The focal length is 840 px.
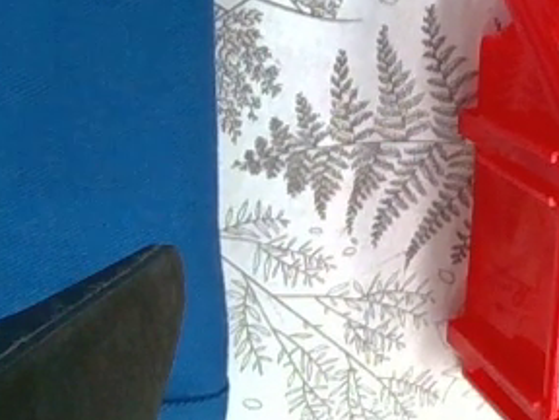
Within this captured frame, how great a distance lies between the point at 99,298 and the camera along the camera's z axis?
0.12 meters

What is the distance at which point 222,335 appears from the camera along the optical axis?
0.28 meters

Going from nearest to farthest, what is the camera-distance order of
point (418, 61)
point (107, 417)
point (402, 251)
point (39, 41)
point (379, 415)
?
point (107, 417), point (39, 41), point (418, 61), point (402, 251), point (379, 415)

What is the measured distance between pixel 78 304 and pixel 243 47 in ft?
0.58

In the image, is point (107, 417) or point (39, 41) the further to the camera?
point (39, 41)

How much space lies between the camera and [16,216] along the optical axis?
0.810ft

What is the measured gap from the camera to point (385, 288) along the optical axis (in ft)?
1.09

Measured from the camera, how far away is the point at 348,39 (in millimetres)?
290

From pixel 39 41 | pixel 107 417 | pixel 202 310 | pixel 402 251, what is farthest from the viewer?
pixel 402 251

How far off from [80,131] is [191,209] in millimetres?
39

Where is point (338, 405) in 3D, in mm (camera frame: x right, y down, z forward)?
(25, 78, 344)

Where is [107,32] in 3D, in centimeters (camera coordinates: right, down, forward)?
(-4.6, -4.9, 23.7)

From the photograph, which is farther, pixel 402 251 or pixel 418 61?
pixel 402 251

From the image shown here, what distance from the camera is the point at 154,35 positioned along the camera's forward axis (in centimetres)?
24.1

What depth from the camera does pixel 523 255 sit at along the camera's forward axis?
0.29m

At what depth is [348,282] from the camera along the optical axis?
0.33 m

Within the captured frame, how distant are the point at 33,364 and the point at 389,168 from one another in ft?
0.74

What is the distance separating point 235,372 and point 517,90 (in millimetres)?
147

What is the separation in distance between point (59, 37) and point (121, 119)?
2.7cm

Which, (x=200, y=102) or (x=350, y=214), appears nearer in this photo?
(x=200, y=102)

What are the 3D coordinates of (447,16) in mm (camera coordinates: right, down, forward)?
(62, -71, 298)

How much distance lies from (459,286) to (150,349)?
22.5 centimetres

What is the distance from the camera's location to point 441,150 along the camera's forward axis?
31.7 cm
